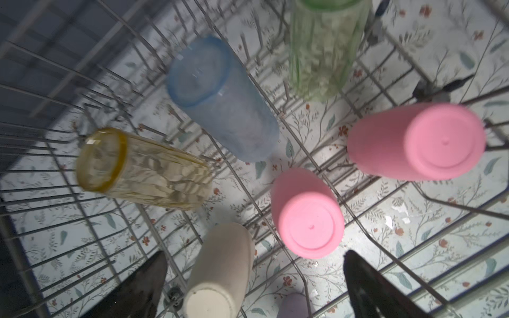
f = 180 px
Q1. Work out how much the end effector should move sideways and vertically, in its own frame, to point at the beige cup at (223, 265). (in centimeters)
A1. left 3.3 / down 9.2

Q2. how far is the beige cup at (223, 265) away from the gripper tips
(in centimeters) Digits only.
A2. 11.4

